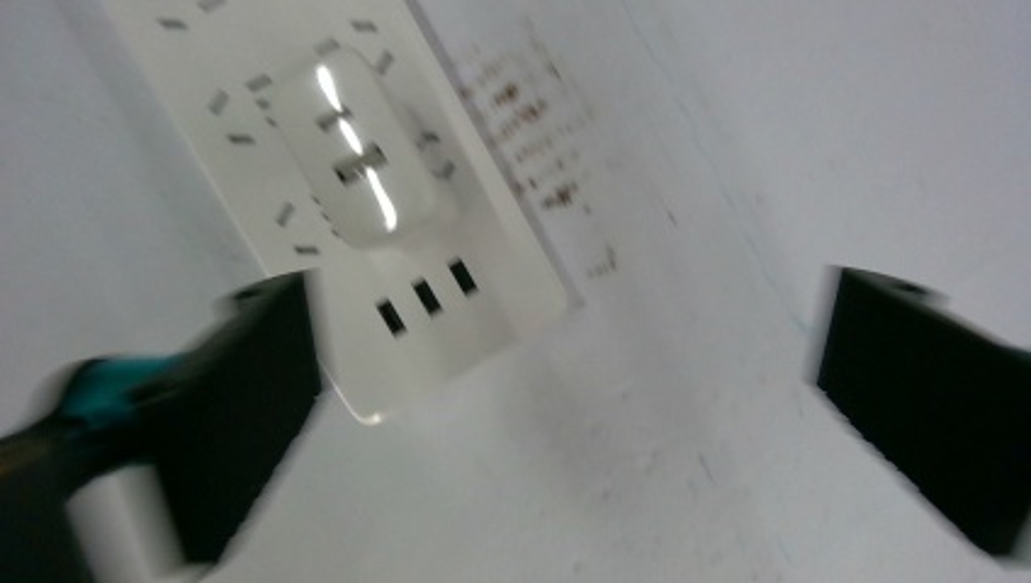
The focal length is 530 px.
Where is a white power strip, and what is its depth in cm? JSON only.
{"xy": [438, 285], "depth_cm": 18.1}
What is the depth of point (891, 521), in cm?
23.3
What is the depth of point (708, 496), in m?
0.224
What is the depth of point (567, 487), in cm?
21.8
